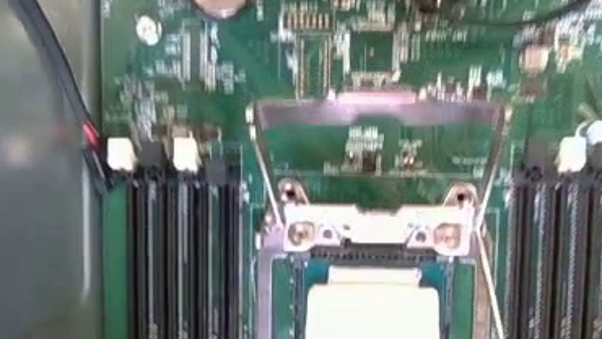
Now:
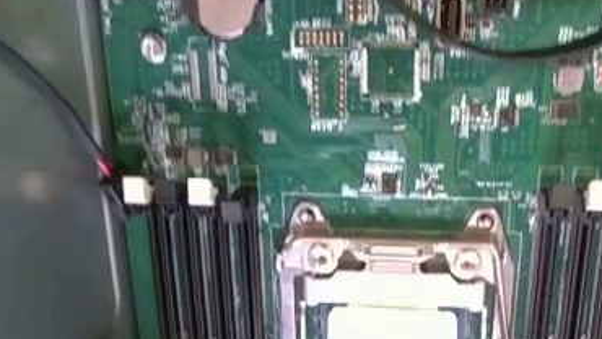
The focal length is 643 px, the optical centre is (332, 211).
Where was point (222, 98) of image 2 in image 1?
[210, 77]
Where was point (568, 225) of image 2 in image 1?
[542, 200]
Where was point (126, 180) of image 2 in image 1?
[111, 141]
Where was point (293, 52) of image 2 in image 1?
[281, 34]
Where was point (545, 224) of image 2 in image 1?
[520, 196]
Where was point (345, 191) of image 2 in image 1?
[327, 169]
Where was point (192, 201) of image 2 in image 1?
[178, 164]
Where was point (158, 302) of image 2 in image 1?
[129, 286]
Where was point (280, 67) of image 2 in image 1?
[268, 48]
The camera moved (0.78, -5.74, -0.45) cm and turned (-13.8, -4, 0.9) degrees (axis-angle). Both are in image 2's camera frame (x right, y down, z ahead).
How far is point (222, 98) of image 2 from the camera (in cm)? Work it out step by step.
In image 1: (210, 77)
Lens distortion: small
With the camera's turn undone = (210, 77) rotated by (13.8, 4, -0.9) degrees = (244, -92)
Shift in y = -92 − 98 = -190 px
Pixels from centre = -92 − 211 = -303 px
Depth = (focal length × move down − pixels from centre × move ahead) / shift = (643 × (-5.74) − (-303) × (-0.45)) / (-190) = (-3690.82 − 136.35) / (-190) = -3827.17 / (-190) = 20.1 cm
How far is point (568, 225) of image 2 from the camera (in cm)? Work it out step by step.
In image 1: (542, 200)
Lens distortion: small
With the camera's turn undone = (542, 200) rotated by (13.8, 4, -0.9) degrees = (600, 35)
Shift in y = 35 − 225 = -190 px
Pixels from centre = 35 − 211 = -176 px
Depth = (focal length × move down − pixels from centre × move ahead) / shift = (643 × (-5.74) − (-176) × (-0.45)) / (-190) = (-3690.82 − 79.2) / (-190) = -3770.02 / (-190) = 19.8 cm
